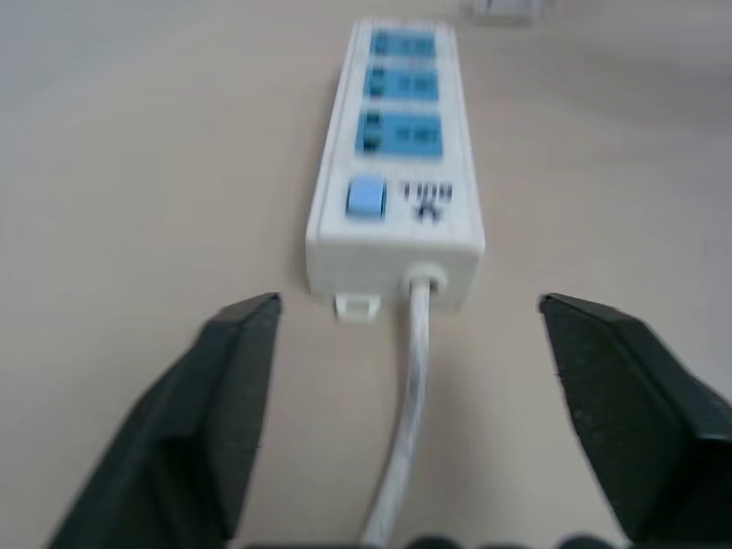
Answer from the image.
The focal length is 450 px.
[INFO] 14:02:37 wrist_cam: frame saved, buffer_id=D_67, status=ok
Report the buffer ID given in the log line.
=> The buffer ID is D_67.
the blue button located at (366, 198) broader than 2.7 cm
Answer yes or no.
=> no
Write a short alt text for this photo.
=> A white power strip with blue sockets lies on a pale beige surface, between two dark gripper fingers.
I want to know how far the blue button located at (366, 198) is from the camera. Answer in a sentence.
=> The camera's distance to the blue button located at (366, 198) comes out to 14.4 cm.
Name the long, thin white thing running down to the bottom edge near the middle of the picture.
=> A power cord
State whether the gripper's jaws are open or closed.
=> The gripper's jaws are open.
